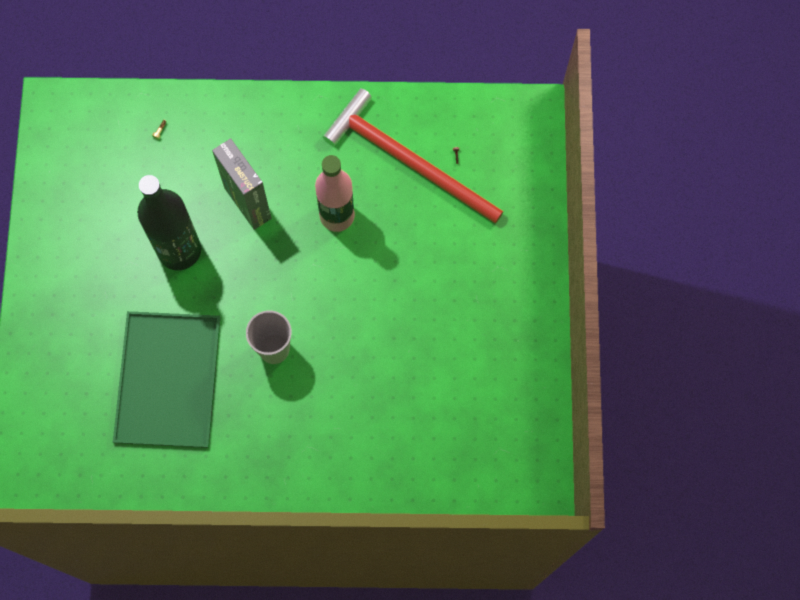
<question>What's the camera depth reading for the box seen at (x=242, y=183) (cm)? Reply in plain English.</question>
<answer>From the lens, the box seen at (x=242, y=183) is about 220 centimeters away.</answer>
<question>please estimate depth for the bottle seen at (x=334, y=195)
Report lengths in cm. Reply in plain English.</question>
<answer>The estimated depth of the bottle seen at (x=334, y=195) from the camera is 221 centimeters.</answer>
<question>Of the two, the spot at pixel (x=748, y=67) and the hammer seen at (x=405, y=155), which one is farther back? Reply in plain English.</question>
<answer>Out of the spot at pixel (x=748, y=67) and the hammer seen at (x=405, y=155), the one further from the camera is the spot at pixel (x=748, y=67).</answer>
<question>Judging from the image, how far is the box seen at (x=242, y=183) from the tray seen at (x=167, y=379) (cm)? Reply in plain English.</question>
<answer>The segment joining the box seen at (x=242, y=183) and the tray seen at (x=167, y=379) has a length of 35 centimeters.</answer>
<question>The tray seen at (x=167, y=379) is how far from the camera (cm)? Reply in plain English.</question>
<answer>The tray seen at (x=167, y=379) lies at roughly 228 centimeters from the camera.</answer>
